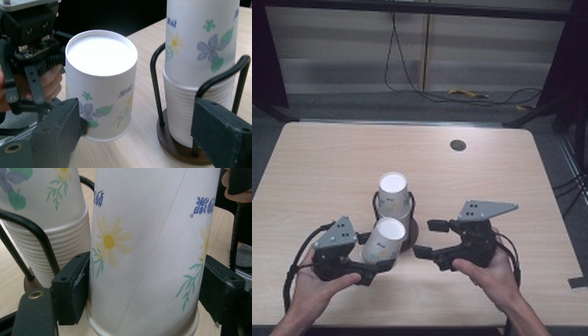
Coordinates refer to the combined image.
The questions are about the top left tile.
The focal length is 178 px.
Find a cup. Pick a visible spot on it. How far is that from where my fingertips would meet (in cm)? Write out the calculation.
Where the fingertips would meet: pixel (134, 108), depth ≈ 11.2 cm
Cup: pixel (102, 86), depth ≈ 12.1 cm
Ahead = object depth - fingertip depth = 12.1 - 11.2 = 0.9 cm
Right of the fingertips ≈ -2.1 cm
Down from the fingertips ≈ -1.4 cm
Straight-line distance = sqrt(ahead^2 + right^2 + down^2) = sqrt(0.9^2 + (-2.1)^2 + (-1.4)^2) = 2.7 cm
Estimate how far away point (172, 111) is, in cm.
21.3
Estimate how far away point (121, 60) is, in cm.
12.9
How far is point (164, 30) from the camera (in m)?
0.512
